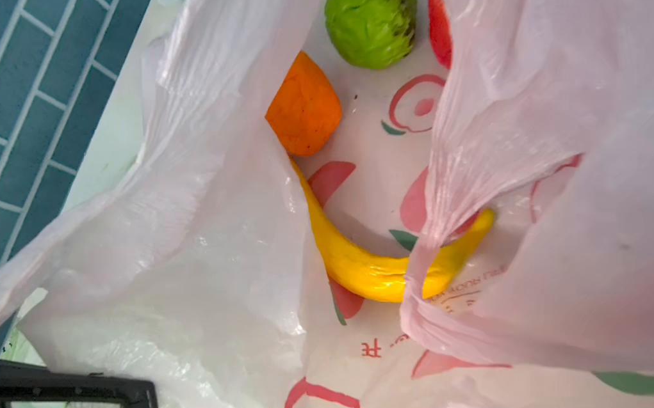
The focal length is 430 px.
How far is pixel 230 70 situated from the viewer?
163 millimetres

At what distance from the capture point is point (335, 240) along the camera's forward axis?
0.303 meters

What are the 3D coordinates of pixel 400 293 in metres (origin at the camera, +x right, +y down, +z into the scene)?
(0.049, 0.057, 0.280)

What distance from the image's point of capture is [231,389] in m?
0.206

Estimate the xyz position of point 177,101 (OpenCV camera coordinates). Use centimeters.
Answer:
(-5.2, -3.2, 15.9)

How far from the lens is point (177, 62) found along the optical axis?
154 millimetres

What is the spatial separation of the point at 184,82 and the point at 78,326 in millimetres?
121

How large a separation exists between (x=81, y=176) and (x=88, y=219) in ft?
1.284

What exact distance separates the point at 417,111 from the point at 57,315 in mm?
265

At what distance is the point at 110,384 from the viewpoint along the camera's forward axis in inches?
7.25

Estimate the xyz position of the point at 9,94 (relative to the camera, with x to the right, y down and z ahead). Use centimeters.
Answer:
(-34.9, -10.9, 50.5)

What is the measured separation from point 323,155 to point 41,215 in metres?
0.404

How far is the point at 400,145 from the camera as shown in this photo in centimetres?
33.7

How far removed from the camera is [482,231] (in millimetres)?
287

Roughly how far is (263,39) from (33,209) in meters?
0.514

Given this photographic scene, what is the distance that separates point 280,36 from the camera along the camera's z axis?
17.2 cm

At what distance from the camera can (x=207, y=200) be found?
0.203 meters
